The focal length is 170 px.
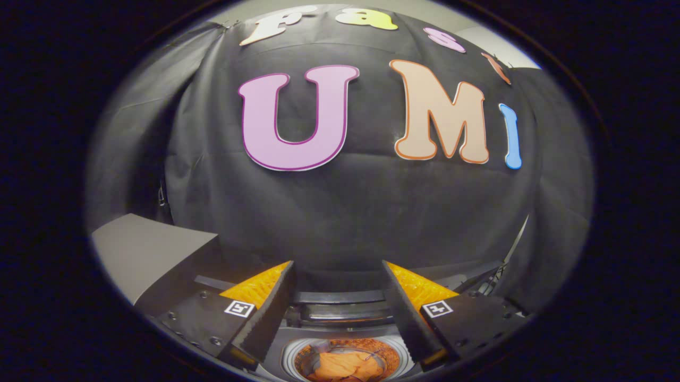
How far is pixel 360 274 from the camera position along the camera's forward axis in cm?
42.5

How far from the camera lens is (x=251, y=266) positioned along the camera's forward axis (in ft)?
1.377

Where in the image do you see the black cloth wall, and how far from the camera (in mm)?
(345, 212), 375 mm

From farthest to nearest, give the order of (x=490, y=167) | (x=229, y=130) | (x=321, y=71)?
1. (x=490, y=167)
2. (x=229, y=130)
3. (x=321, y=71)

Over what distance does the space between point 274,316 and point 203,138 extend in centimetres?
47.8

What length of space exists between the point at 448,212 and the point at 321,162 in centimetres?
34.1

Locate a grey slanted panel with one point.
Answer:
(143, 249)

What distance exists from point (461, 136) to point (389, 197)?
26.3cm

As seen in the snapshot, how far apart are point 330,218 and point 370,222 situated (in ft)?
0.290

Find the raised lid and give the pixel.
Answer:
(340, 313)

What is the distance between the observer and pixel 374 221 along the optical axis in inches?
15.09

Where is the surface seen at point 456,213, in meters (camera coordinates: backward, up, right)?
(-0.388, -0.046, 0.299)

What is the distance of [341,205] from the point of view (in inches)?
14.59

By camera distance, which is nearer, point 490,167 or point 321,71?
point 321,71

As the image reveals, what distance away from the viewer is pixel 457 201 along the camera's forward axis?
380 millimetres

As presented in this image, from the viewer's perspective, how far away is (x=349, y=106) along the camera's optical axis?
315 millimetres

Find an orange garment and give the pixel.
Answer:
(345, 366)

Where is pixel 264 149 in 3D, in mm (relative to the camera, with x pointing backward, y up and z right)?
(-333, 118, -168)

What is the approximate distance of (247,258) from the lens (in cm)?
41.6

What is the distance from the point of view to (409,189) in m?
0.366

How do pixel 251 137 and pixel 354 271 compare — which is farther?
pixel 354 271
